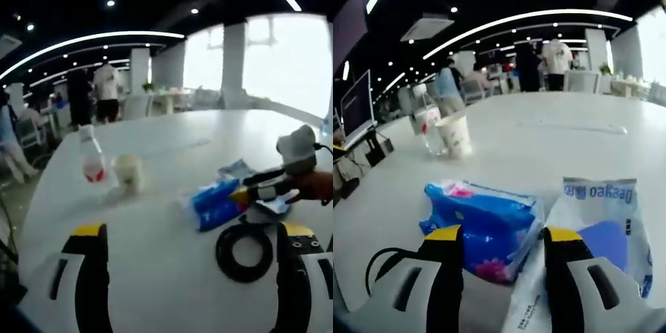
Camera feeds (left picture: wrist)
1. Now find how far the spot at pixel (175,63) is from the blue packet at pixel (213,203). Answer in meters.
5.295 metres
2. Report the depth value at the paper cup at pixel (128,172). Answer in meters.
0.308 metres
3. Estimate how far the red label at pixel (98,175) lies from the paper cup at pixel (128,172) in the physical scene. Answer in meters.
0.067 metres
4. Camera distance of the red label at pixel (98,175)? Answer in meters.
0.284 metres
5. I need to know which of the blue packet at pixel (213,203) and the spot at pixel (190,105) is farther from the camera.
the spot at pixel (190,105)
